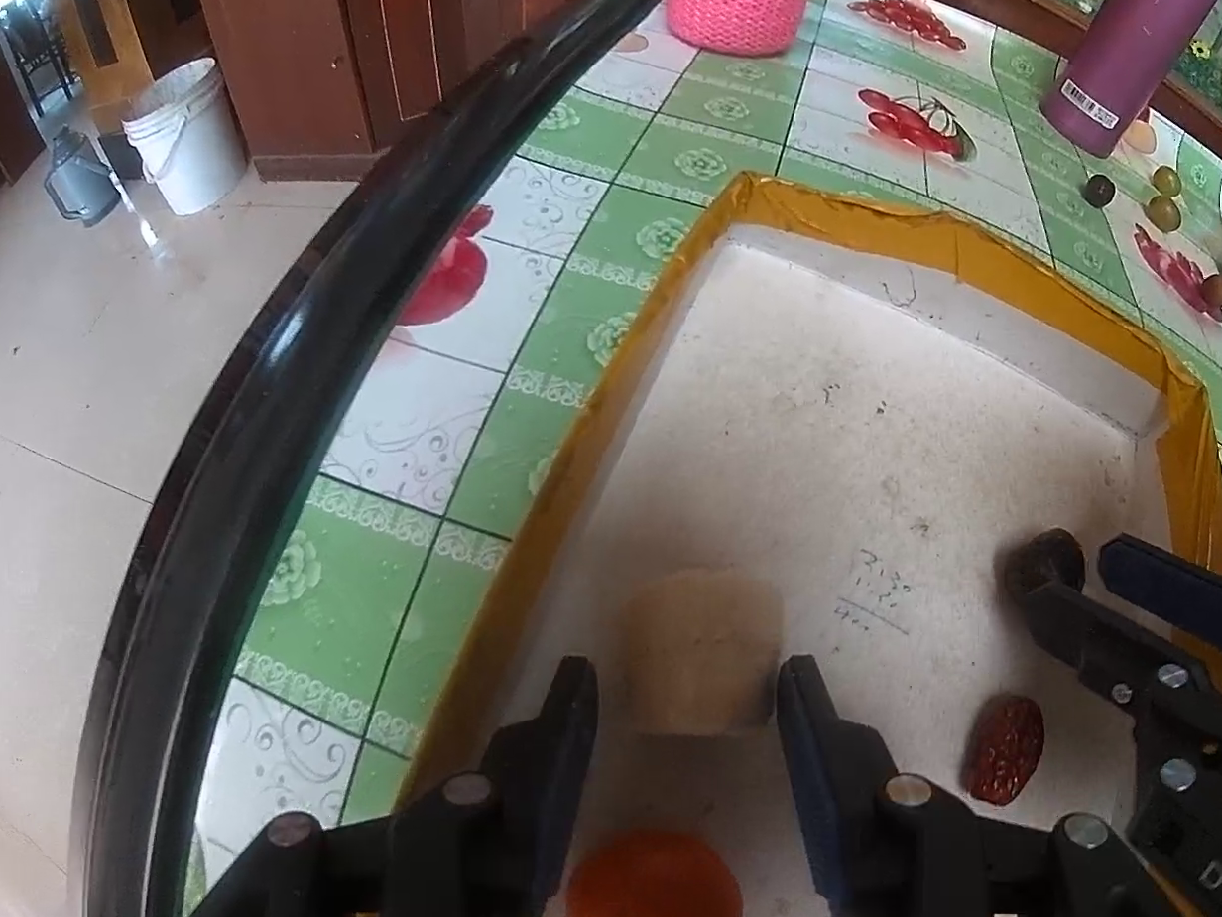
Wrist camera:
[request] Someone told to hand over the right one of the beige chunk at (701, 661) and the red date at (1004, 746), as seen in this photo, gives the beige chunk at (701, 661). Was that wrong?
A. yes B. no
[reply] A.
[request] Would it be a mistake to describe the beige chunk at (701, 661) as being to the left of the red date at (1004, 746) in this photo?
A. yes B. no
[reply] B.
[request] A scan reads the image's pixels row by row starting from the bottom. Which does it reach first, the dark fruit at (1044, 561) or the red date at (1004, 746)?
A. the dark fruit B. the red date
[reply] B.
